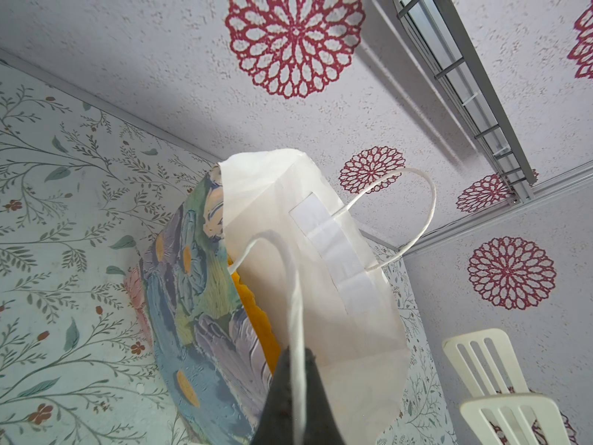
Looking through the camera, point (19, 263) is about 277 millimeters away.
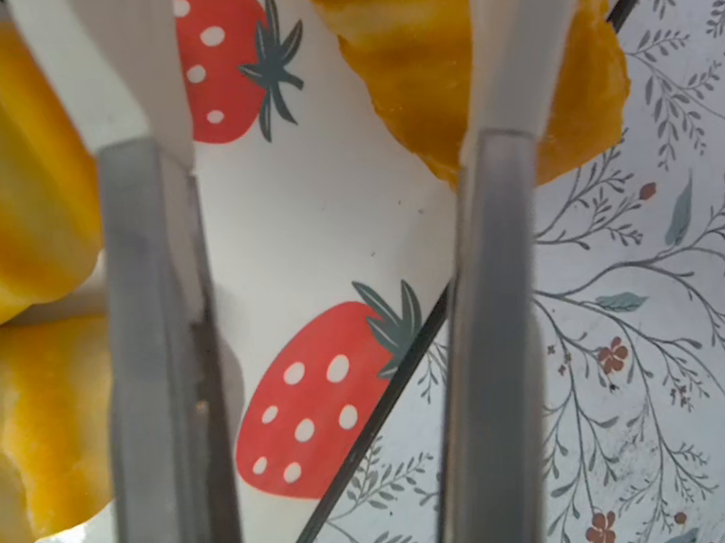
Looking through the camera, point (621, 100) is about 194 millimeters away.
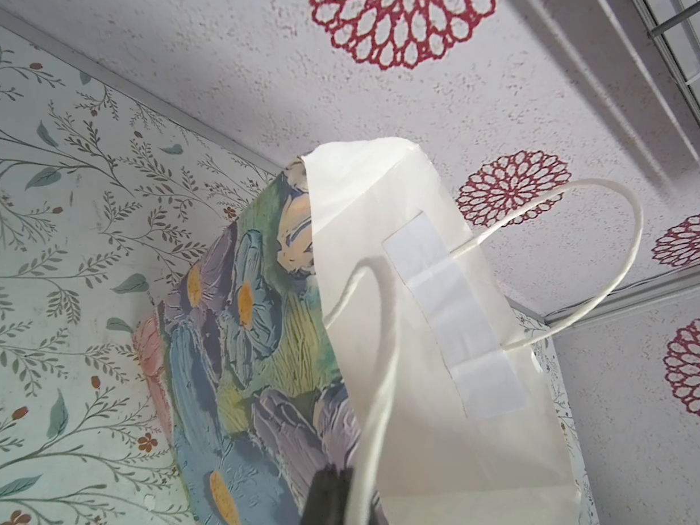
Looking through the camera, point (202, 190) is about 450 millimeters away.
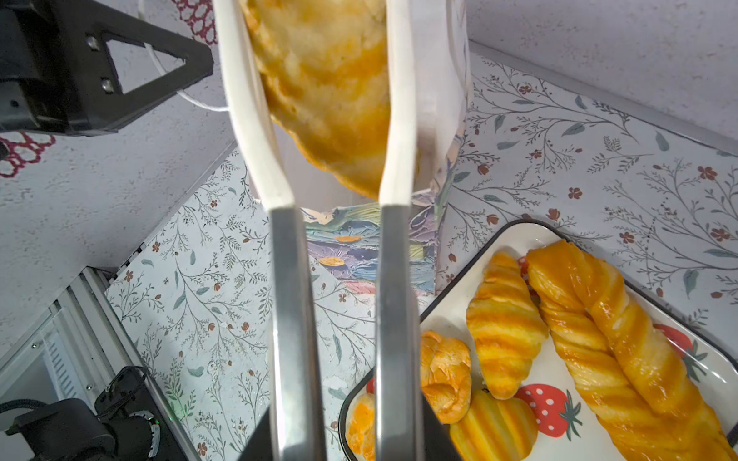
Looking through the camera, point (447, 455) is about 69 millimeters away.
